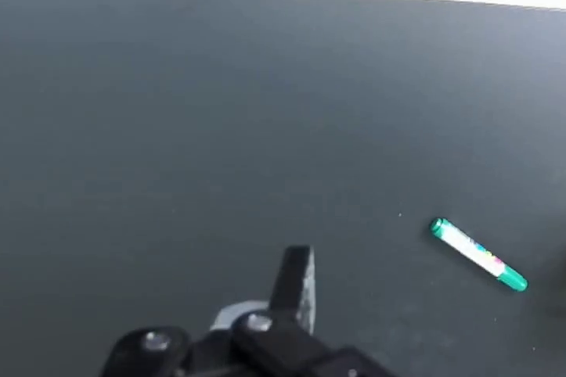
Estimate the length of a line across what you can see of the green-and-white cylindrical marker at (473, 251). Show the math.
True size ≈ 12.4 cm
Endpoints: (433, 222), (524, 289)
Size in the image = sqrt((524 - 433)^2 + (289 - 222)^2) = 113 px
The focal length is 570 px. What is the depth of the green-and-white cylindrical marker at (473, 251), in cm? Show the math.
Distance = focal length * true size / size in the image = 570 * 12.4 / 113 = 62.5 cm
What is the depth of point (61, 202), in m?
0.607
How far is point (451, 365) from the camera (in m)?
0.649
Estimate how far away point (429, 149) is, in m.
0.579
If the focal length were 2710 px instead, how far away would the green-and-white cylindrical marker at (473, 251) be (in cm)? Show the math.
Distance = focal length * true size / size in the image = 2710 * 12.4 / 113 = 297.4 cm
